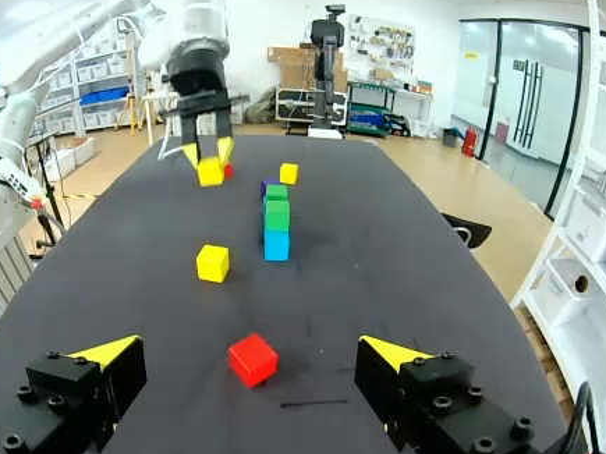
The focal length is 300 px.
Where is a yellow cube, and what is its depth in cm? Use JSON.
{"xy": [213, 261], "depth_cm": 33.2}
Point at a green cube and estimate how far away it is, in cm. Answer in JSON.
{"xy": [275, 206], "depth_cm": 37.8}
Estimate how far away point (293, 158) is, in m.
0.702
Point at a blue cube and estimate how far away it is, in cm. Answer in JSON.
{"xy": [275, 240], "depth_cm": 37.1}
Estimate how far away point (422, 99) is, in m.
4.022
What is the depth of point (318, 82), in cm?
247.4
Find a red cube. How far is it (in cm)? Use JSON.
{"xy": [254, 358], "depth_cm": 22.7}
